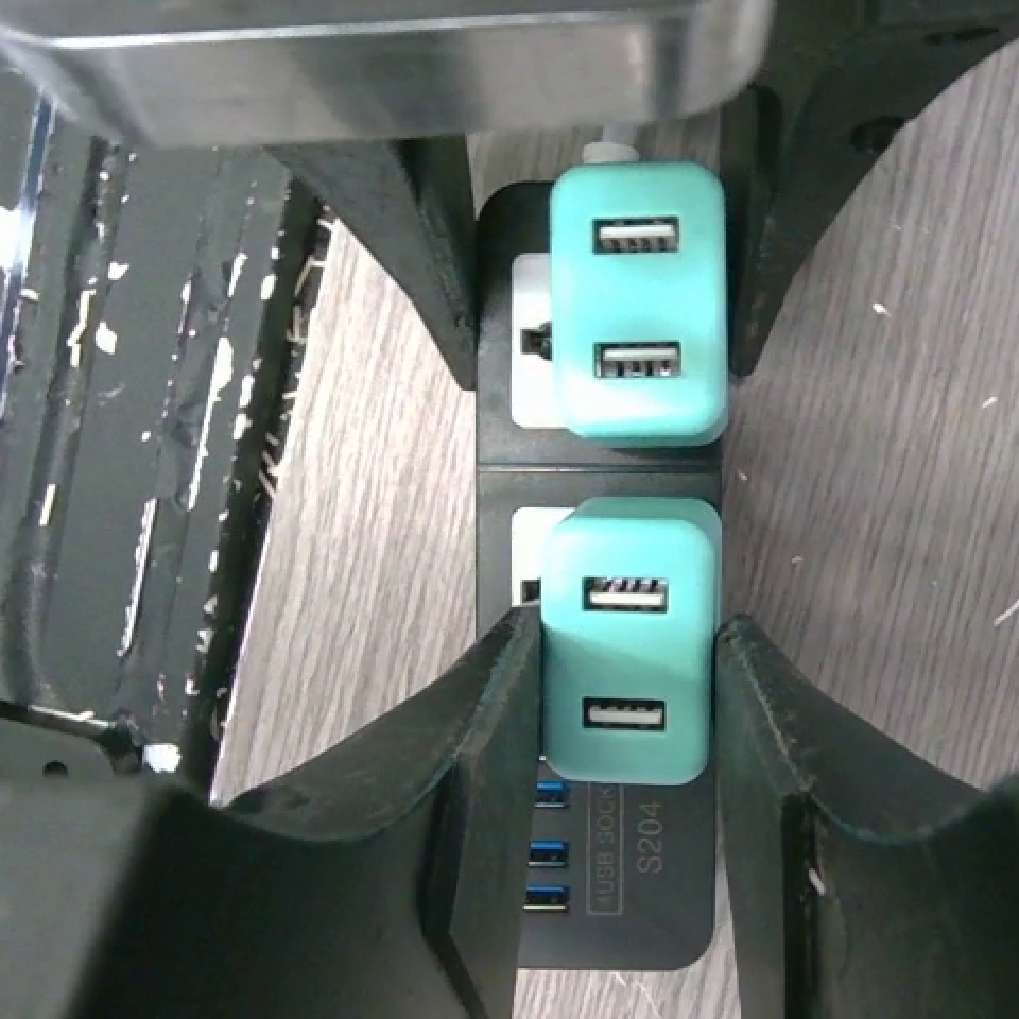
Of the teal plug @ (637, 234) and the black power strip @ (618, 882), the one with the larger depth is the black power strip.
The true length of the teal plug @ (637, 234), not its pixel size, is 4 centimetres.
